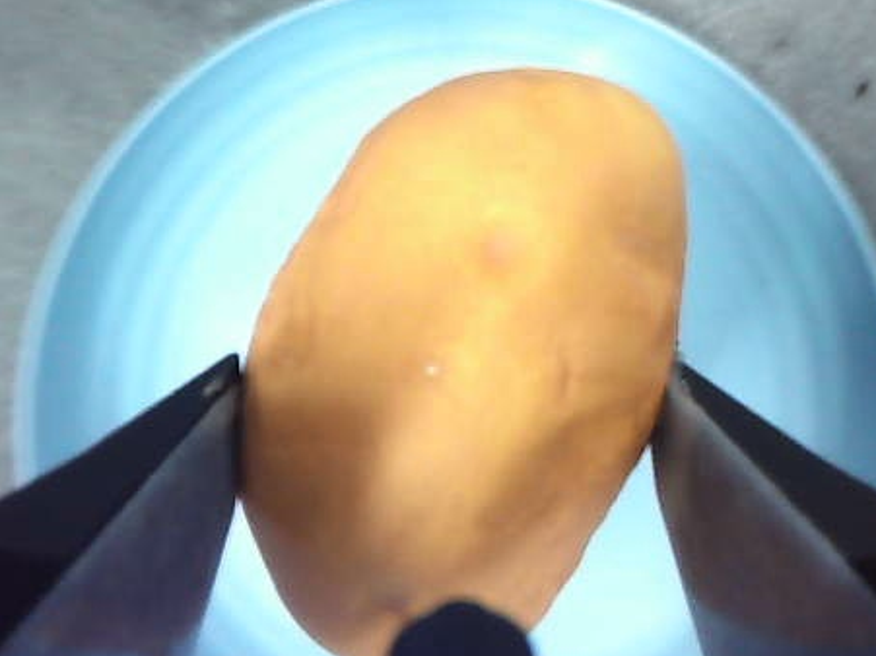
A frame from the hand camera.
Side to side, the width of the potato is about 5.3 centimeters.
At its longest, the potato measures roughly 8.4 centimeters.
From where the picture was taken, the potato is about 9.9 centimeters away.
